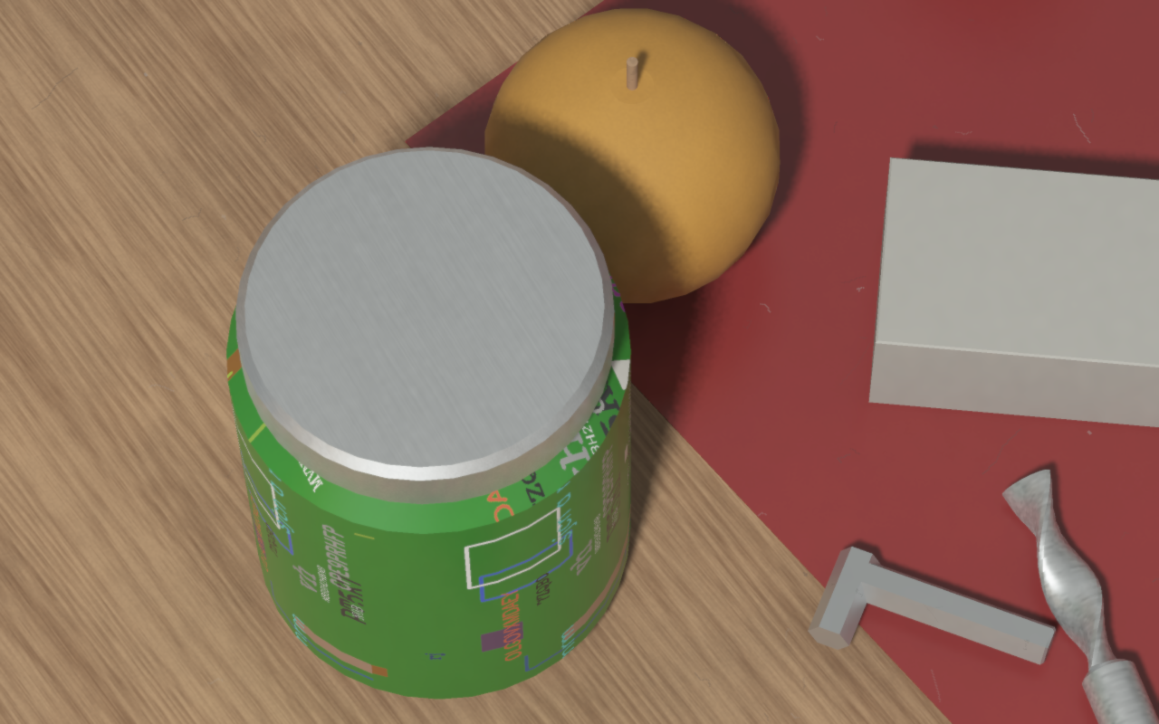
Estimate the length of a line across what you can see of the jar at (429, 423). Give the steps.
True size ≈ 8.2 cm
Edge pixels: (238, 438), (629, 408)
Apparent size = √((629 − 238)² + (438 − 408)²) = 392 px
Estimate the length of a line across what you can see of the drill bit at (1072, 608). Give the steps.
True size ≈ 1.2 cm
Edge pixels: (1055, 616), (1102, 595)
Apparent size = √((1102 − 1055)² + (616 − 595)²) = 51 px
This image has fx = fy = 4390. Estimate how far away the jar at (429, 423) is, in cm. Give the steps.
Depth = focal length × true size / apparent size = 4390 × 8.2 / 392 = 91.8 cm
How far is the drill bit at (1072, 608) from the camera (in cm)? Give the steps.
Depth = focal length × true size / apparent size = 4390 × 1.2 / 51 = 103.3 cm
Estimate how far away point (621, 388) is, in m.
0.92
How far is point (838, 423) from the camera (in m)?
1.01
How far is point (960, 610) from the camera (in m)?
0.98
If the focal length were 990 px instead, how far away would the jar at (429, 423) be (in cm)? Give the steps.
Depth = focal length × true size / apparent size = 990 × 8.2 / 392 = 20.7 cm
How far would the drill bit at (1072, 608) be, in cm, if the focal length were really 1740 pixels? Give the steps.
Depth = focal length × true size / apparent size = 1740 × 1.2 / 51 = 40.9 cm
